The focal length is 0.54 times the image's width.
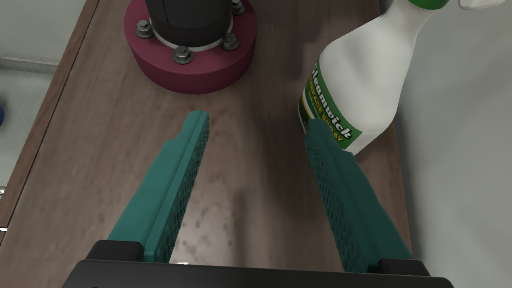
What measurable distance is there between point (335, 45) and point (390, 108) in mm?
78

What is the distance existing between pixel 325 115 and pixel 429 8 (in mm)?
137

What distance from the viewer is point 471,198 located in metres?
0.269

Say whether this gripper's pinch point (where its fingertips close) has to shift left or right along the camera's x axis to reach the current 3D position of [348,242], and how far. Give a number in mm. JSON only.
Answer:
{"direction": "right", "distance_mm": 29}

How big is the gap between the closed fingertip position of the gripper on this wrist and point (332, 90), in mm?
136

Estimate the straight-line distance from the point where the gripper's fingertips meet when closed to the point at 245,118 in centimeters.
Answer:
20.6

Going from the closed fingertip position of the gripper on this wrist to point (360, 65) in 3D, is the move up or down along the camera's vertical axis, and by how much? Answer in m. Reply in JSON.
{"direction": "up", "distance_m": 0.056}

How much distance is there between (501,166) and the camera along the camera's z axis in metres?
0.242

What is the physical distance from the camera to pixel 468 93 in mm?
286

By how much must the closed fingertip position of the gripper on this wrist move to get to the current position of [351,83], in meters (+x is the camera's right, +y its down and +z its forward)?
(0.083, -0.044, 0.084)

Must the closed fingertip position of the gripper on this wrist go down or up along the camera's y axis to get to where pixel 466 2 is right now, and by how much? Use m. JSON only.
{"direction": "up", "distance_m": 0.066}

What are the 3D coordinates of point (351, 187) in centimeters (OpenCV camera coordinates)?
(3.6, 1.6, 10.6)

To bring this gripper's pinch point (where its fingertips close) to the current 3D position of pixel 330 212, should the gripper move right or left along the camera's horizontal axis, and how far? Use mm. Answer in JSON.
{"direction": "right", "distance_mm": 28}

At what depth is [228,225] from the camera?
31.8cm

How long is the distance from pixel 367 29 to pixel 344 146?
0.395 ft

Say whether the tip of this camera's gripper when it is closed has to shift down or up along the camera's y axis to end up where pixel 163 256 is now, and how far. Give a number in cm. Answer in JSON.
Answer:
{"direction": "down", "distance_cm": 4.3}

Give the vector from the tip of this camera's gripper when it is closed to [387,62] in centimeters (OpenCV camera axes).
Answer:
(10.0, -5.3, 5.1)

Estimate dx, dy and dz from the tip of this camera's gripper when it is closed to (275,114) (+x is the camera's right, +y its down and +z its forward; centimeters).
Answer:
(2.5, -3.0, 21.1)

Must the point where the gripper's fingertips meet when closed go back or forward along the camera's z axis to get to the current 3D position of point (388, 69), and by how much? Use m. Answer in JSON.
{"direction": "forward", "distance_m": 0.055}

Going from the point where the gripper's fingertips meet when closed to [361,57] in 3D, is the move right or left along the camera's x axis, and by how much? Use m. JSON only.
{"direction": "right", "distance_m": 0.085}
